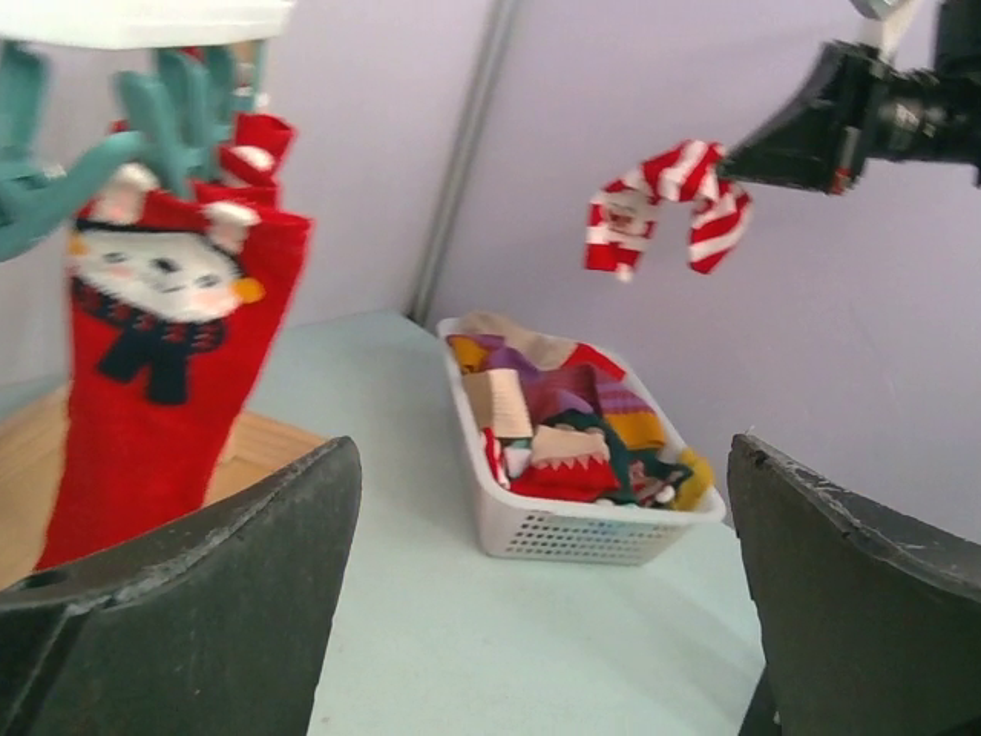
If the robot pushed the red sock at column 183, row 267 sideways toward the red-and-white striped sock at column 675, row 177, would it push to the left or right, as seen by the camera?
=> right
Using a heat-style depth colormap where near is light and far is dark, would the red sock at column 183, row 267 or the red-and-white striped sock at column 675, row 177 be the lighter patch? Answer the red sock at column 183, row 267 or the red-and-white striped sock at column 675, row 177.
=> the red sock
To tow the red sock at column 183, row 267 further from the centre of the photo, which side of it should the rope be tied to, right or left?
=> left
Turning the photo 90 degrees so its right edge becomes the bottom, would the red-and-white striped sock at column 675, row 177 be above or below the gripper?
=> below
